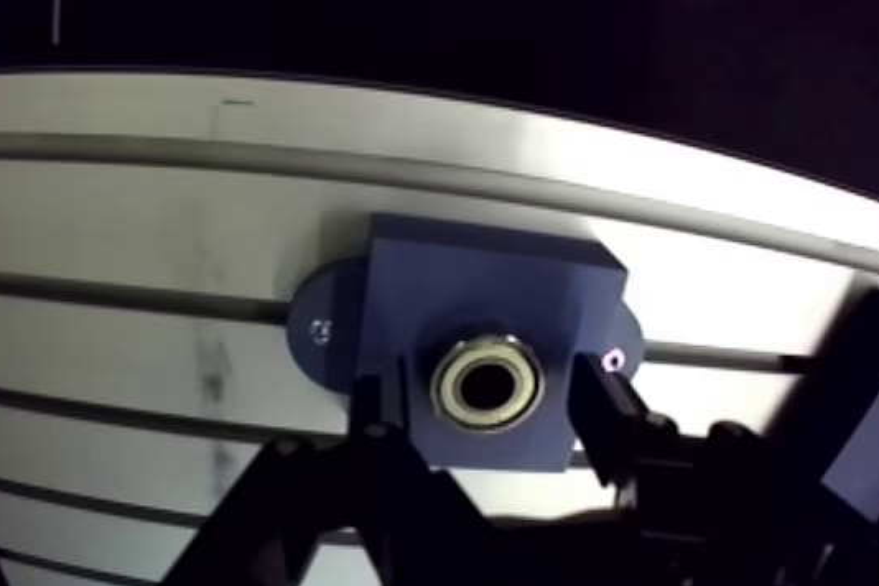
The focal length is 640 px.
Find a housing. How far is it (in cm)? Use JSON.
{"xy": [484, 293], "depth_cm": 17.5}
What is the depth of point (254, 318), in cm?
20.8
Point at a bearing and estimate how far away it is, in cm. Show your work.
Position in the image: (453, 387)
Opposite edges: (451, 421), (524, 347)
Size in pixels = sqrt((524 - 451)^2 + (421 - 347)^2) = 104 px
Physical size ≈ 3.0 cm
Depth = focal length * physical size / size in pixels = 640 * 3.0 / 104 = 18.5 cm
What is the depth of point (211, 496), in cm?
23.8
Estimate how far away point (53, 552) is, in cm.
25.6
